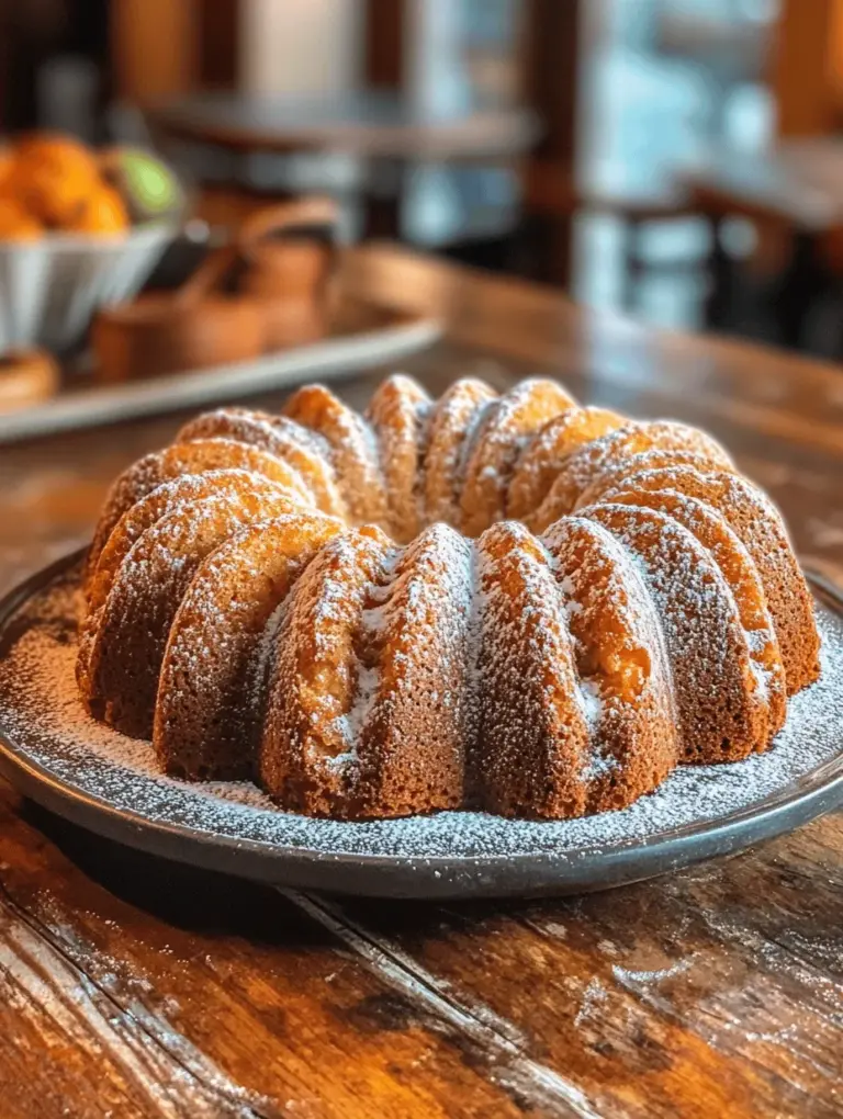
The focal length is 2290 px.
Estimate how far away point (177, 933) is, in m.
0.83
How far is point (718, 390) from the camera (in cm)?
136.0
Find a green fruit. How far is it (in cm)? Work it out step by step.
Pixel: (144, 182)
Edge pixels: (109, 151), (177, 212)
Size in pixels = √((177 − 109)² + (212 − 151)²) = 91 px
True size ≈ 5.7 cm
Distance from the camera = focal length × true size ÷ size in pixels = 2290 × 5.7 ÷ 91 = 143.4 cm
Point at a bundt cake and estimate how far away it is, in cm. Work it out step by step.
Pixel: (441, 606)
Edge pixels: (89, 600), (810, 611)
Size in pixels = √((810 − 89)² + (611 − 600)²) = 721 px
True size ≈ 27.2 cm
Distance from the camera = focal length × true size ÷ size in pixels = 2290 × 27.2 ÷ 721 = 86.4 cm
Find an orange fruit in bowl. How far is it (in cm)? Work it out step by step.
Pixel: (52, 177)
Edge pixels: (22, 137), (78, 213)
Size in pixels = √((78 − 22)² + (213 − 137)²) = 94 px
True size ≈ 5.6 cm
Distance from the camera = focal length × true size ÷ size in pixels = 2290 × 5.6 ÷ 94 = 136.4 cm
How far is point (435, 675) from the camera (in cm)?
83.8
